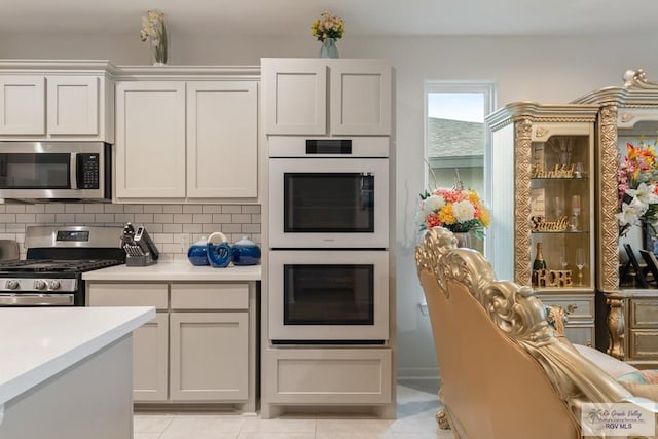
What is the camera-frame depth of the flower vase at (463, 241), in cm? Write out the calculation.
Edge pixels: (454, 235), (471, 235)
Real size across the view ≈ 10.7 cm
Apparent size = 471 − 454 = 17 px
Focal length ≈ 440 px
Distance = focal length × real size / apparent size = 440 × 10.7 / 17 = 276.9 cm
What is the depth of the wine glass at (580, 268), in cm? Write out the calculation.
Edge pixels: (580, 247), (580, 285)
Real size across the view ≈ 24.6 cm
Apparent size = 285 − 247 = 38 px
Distance = focal length × real size / apparent size = 440 × 24.6 / 38 = 284.8 cm
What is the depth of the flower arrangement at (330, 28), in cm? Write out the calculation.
Edge pixels: (310, 27), (345, 27)
Real size across the view ≈ 22.0 cm
Apparent size = 345 − 310 = 35 px
Distance = focal length × real size / apparent size = 440 × 22.0 / 35 = 276.6 cm
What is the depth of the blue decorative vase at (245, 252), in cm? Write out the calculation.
Edge pixels: (246, 236), (246, 265)
Real size across the view ≈ 19.8 cm
Apparent size = 265 − 236 = 29 px
Distance = focal length × real size / apparent size = 440 × 19.8 / 29 = 300.4 cm
